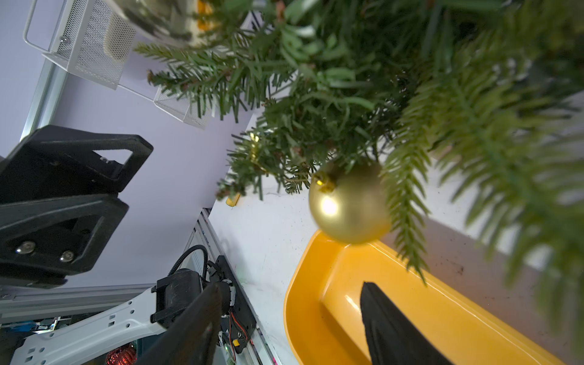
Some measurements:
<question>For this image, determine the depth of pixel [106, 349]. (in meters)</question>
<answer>Around 0.336 meters.</answer>
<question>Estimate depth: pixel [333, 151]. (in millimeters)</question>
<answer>Maybe 89 millimeters.</answer>
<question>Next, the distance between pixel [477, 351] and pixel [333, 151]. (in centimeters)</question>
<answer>Close to 24.0 centimeters.</answer>
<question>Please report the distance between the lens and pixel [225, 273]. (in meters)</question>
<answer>It's roughly 0.489 meters from the lens.</answer>
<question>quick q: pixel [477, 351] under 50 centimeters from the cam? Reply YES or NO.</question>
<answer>YES.</answer>
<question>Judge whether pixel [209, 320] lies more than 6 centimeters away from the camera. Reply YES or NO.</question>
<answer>YES.</answer>
